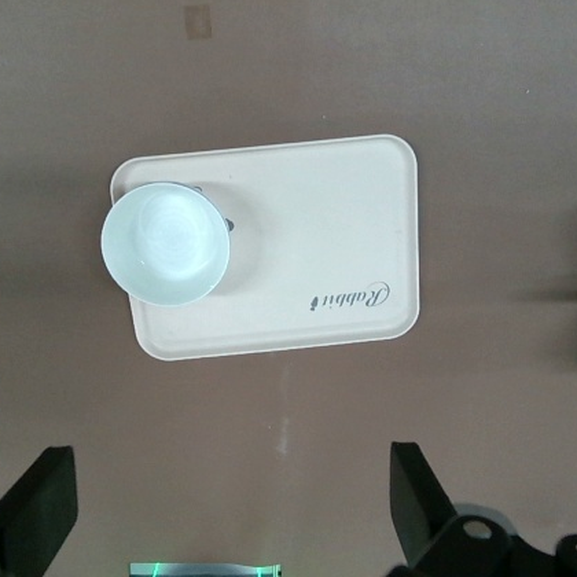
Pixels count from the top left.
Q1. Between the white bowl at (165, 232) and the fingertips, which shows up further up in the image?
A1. the white bowl at (165, 232)

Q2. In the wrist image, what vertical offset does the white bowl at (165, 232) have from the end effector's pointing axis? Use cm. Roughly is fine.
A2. up by 5

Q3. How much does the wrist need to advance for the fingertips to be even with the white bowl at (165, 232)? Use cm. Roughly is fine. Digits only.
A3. 37

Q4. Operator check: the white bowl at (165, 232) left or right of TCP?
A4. left

